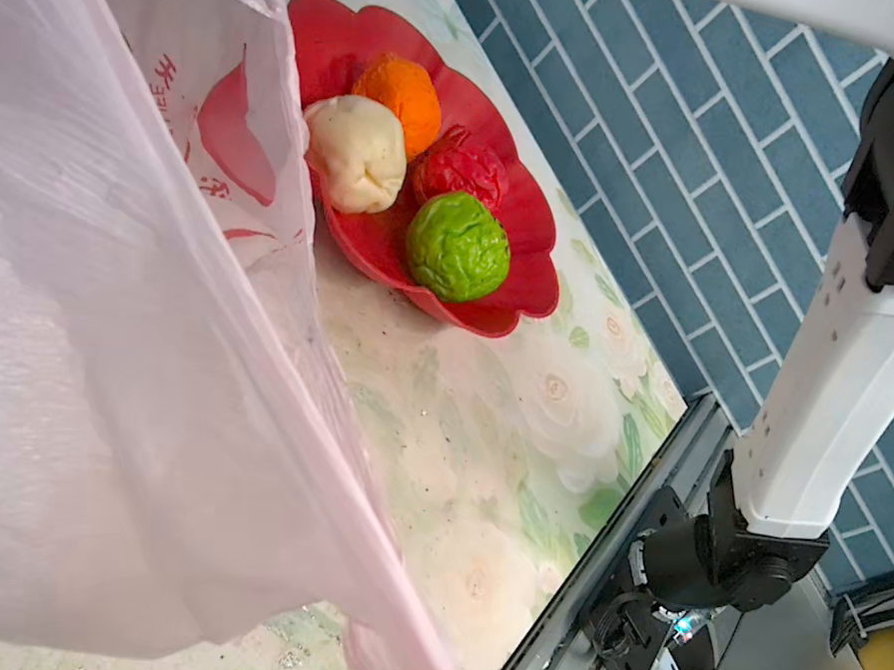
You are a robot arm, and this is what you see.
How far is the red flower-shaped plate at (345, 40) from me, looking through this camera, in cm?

47.8

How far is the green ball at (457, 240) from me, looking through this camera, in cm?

45.3

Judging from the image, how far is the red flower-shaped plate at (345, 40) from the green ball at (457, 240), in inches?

6.5

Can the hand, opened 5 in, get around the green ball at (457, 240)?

yes

